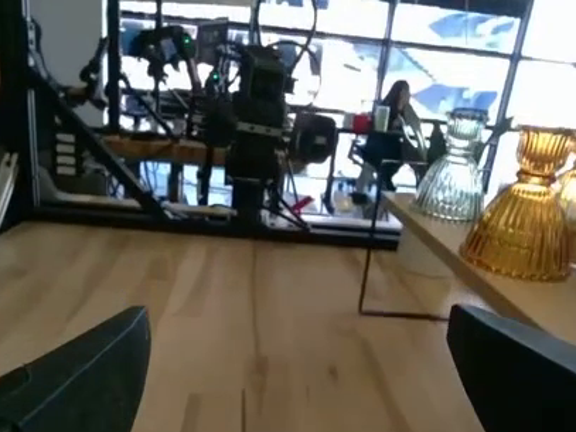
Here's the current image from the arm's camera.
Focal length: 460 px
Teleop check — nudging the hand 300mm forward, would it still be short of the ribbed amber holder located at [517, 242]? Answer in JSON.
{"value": false}
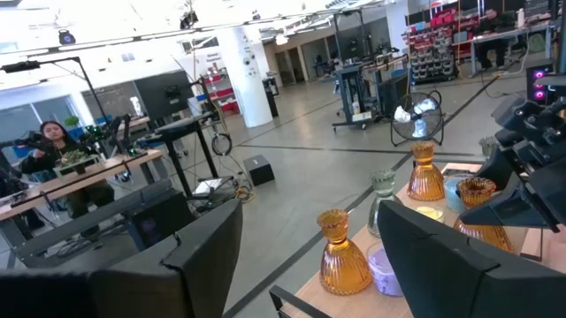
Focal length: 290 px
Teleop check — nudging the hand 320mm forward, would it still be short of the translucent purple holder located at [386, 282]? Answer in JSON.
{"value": false}
